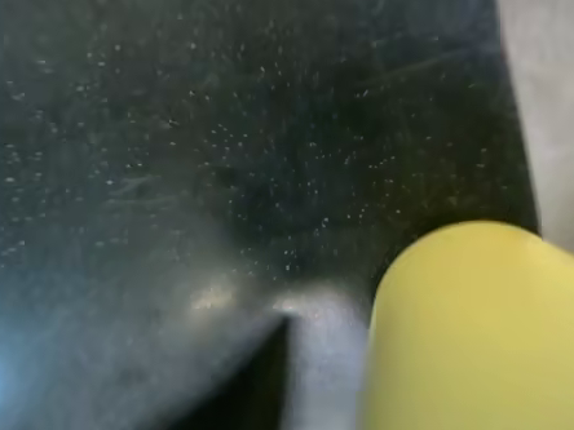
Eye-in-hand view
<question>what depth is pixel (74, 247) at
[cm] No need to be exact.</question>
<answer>13 centimetres.</answer>
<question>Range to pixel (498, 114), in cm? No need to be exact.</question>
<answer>11 centimetres.</answer>
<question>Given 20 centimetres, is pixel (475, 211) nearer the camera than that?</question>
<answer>Yes.</answer>
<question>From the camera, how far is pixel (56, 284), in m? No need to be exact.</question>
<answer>0.13 metres.</answer>
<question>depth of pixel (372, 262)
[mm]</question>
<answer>125 millimetres.</answer>
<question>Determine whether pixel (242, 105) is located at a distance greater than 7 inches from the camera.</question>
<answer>No.</answer>
